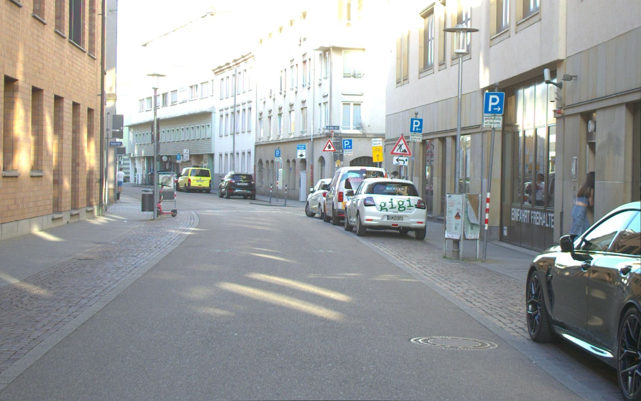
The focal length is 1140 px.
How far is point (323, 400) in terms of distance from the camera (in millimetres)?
7435

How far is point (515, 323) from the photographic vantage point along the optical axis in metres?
11.8

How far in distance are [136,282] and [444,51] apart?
2388cm

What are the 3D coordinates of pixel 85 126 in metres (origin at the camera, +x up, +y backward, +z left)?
(2.11, -34.68, 7.05)

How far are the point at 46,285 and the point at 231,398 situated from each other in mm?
8064

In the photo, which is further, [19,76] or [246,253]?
[19,76]

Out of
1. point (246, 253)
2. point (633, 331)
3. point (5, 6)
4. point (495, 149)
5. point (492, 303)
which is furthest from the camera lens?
point (495, 149)

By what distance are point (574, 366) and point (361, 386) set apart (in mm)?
2134

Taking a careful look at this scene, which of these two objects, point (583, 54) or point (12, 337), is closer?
point (12, 337)

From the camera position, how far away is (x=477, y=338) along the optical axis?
1055 cm

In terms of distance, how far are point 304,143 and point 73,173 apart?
3565 cm

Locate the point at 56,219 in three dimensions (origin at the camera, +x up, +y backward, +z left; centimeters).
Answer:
(-57, -2897, 664)

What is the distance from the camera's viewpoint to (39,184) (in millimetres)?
26885

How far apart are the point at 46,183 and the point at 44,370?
19.8 m

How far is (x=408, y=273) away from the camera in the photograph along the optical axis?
668 inches

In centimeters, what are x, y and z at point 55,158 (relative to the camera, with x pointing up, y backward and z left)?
(96, -2890, 663)

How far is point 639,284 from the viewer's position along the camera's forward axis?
7.59 m

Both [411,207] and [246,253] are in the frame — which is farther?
[411,207]

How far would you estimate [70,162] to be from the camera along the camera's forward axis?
104 ft

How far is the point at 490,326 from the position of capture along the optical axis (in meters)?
11.4

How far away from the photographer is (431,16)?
3988 cm

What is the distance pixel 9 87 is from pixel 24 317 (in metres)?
13.0

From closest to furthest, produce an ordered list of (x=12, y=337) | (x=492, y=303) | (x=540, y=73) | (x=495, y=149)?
(x=12, y=337) < (x=492, y=303) < (x=540, y=73) < (x=495, y=149)
